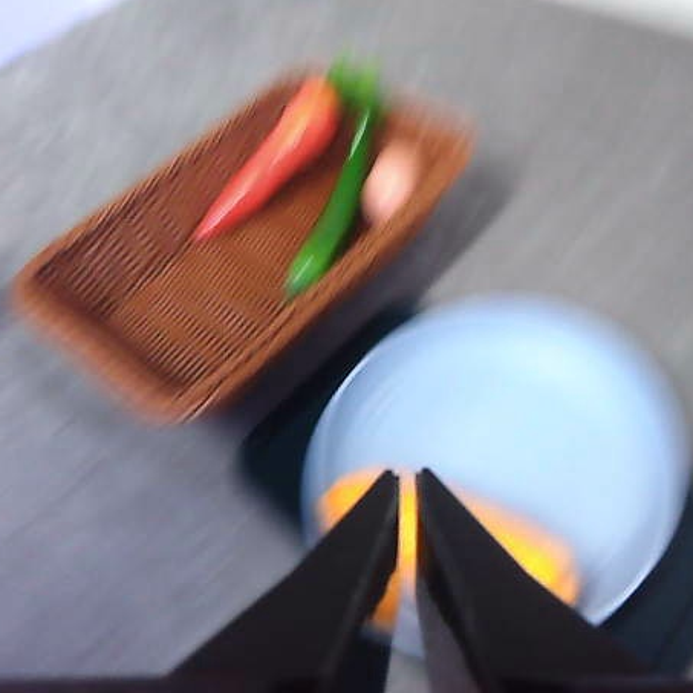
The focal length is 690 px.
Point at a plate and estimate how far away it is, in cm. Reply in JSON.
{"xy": [519, 395], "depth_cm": 42.2}
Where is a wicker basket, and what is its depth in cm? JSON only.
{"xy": [175, 318], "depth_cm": 48.7}
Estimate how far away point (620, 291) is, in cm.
47.5
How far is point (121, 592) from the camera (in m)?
0.379
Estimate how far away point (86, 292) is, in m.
0.490
